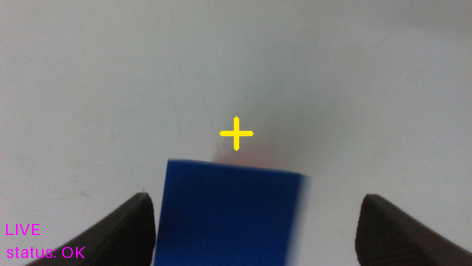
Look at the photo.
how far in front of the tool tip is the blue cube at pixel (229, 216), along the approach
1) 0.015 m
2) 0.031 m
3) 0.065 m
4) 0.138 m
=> 1
